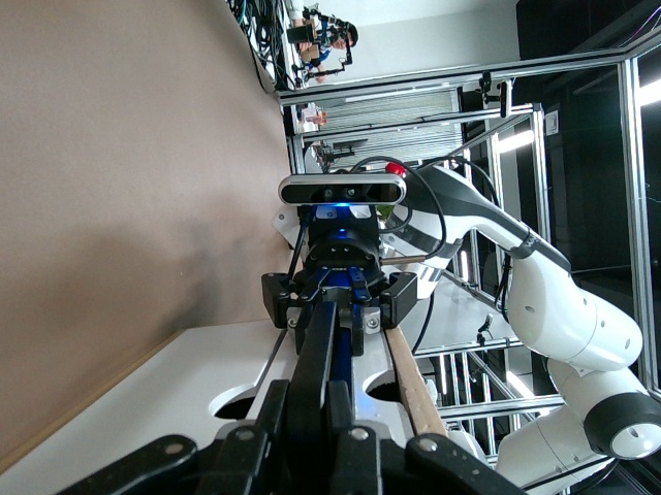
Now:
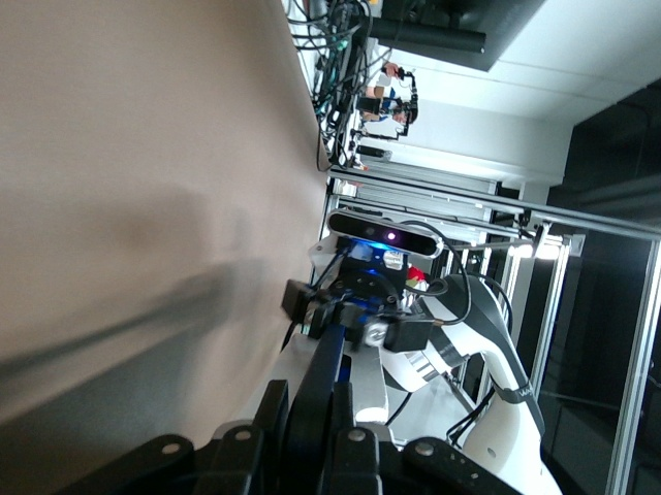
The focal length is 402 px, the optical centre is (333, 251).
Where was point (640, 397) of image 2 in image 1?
[645, 220]
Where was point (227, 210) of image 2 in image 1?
[160, 83]
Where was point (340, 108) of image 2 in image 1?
[265, 22]
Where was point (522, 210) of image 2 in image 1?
[480, 75]
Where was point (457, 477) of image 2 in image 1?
on the gripper
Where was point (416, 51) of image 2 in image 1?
out of view
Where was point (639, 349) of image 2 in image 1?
[632, 177]
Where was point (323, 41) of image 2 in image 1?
out of view
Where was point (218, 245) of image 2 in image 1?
[162, 120]
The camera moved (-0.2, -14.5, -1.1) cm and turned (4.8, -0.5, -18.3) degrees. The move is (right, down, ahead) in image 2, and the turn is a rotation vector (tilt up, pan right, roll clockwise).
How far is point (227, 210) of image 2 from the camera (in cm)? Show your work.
Same point in image 1: (160, 83)
Lens distortion: small
Without the rotation = (160, 83) rotated by (-4.8, 0.5, 18.3) degrees = (224, 78)
Disparity in y = 78 - 210 = -132 px
Pixels from centre = 78 - 251 = -173 px
Depth = (focal length * move down - pixels from centre * move ahead) / disparity = (402 * (-14.5) - (-173) * (-1.1)) / (-132) = (-5829 - 190.3) / (-132) = -6019.3 / (-132) = 45.6 cm
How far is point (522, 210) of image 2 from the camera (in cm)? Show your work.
Same point in image 1: (480, 75)
Lens distortion: small
Without the rotation = (480, 75) rotated by (-4.8, 0.5, 18.3) degrees = (521, 166)
Disparity in y = 166 - 210 = -44 px
Pixels from centre = 166 - 251 = -85 px
Depth = (focal length * move down - pixels from centre * move ahead) / disparity = (402 * (-14.5) - (-85) * (-1.1)) / (-44) = (-5829 - 93.5) / (-44) = -5922.5 / (-44) = 134.6 cm
